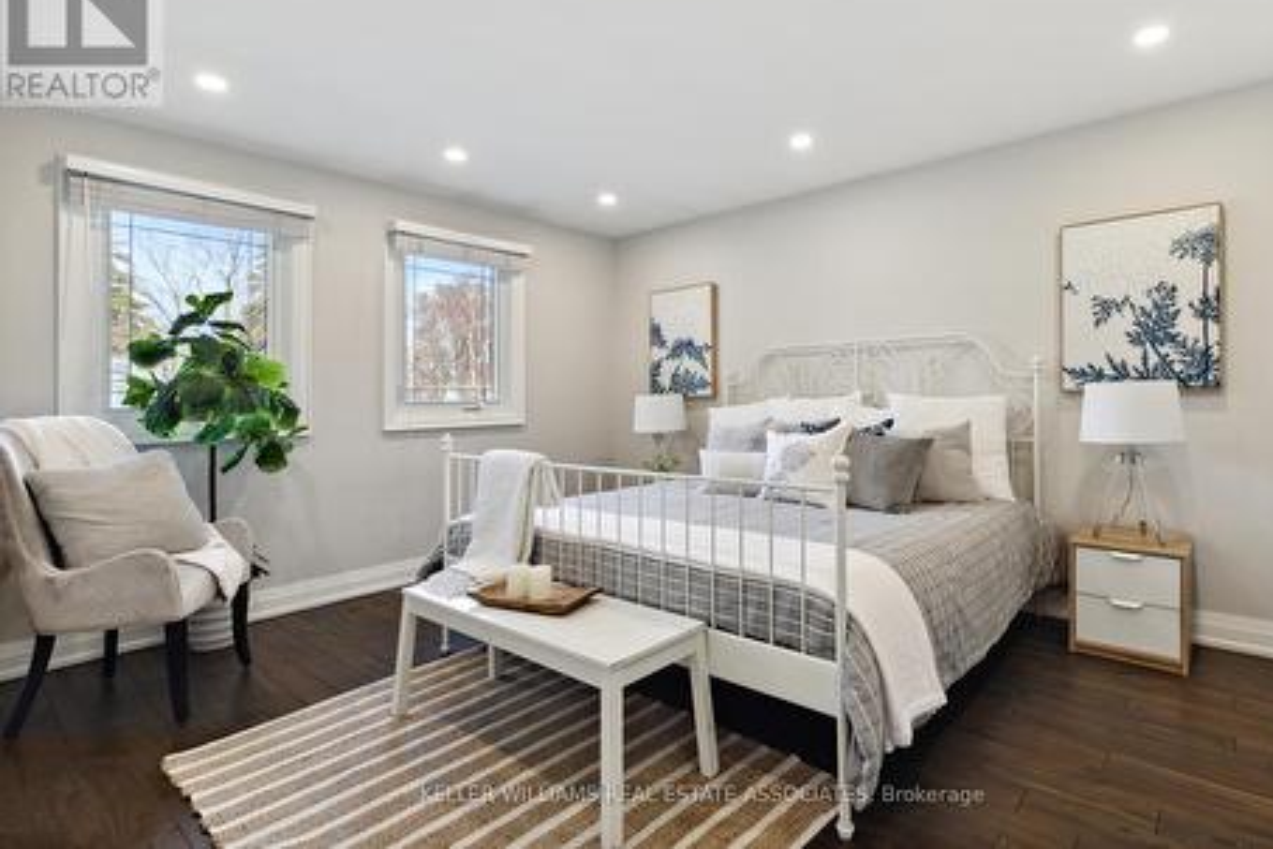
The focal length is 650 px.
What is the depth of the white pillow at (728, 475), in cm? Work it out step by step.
Edges: (699, 470), (764, 474)
Physical span ≈ 35.5 cm
Span in pixels = √((764 - 699)² + (474 - 470)²) = 65 px
Distance from the camera = focal length · physical span / span in pixels = 650 · 35.5 / 65 = 355.0 cm
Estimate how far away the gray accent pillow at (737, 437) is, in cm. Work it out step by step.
Edges: (707, 436), (766, 436)
Physical span ≈ 34.2 cm
Span in pixels = 766 - 707 = 59 px
Distance from the camera = focal length · physical span / span in pixels = 650 · 34.2 / 59 = 376.8 cm
